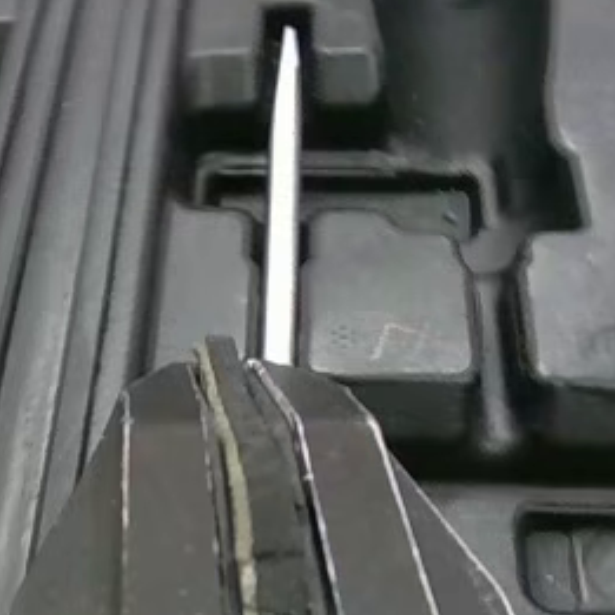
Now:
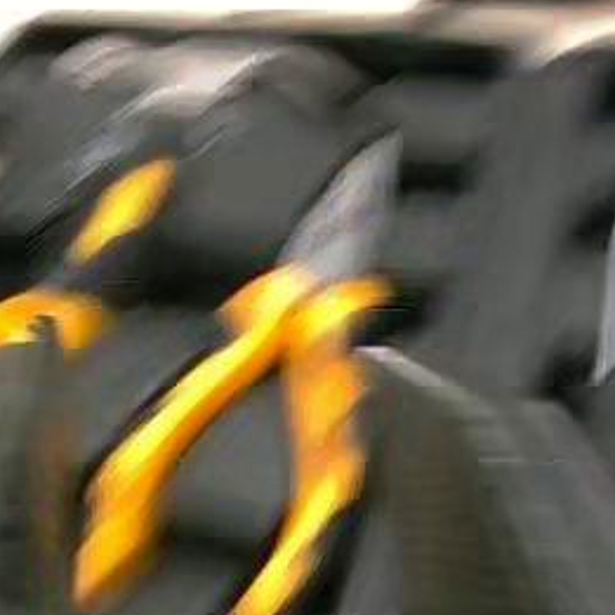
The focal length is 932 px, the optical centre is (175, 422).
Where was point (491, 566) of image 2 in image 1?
on the gripper
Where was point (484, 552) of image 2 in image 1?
on the gripper
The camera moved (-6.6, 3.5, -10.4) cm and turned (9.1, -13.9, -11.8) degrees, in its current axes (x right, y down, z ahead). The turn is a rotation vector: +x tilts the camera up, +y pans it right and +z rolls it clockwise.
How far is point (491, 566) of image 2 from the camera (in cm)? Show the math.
In image 1: it moves with the camera, so can't triangulate
Estimated depth ≈ 7.0 cm
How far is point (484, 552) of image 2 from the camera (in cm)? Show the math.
In image 1: it moves with the camera, so can't triangulate
Estimated depth ≈ 7.1 cm
